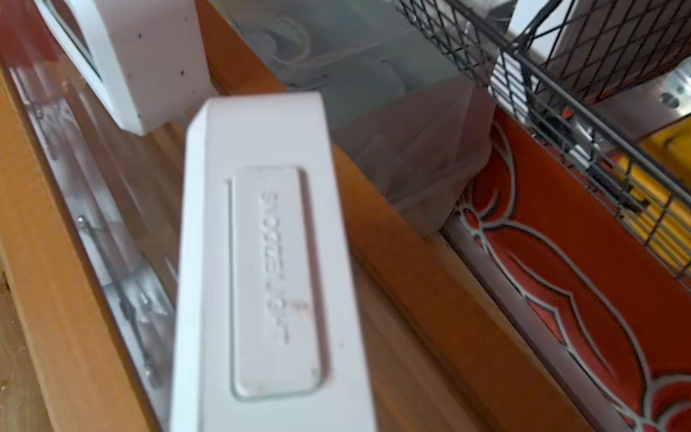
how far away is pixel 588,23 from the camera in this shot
roughly 16.7cm
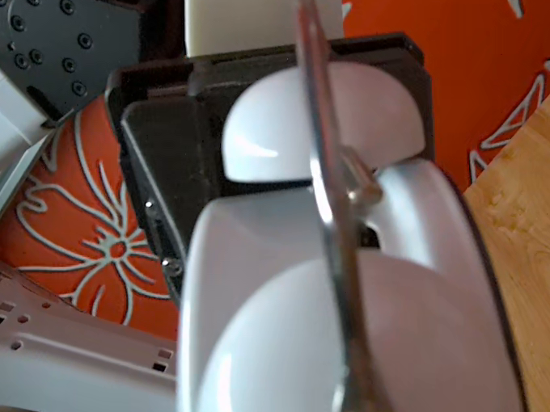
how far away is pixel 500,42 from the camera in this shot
roughly 60.9cm
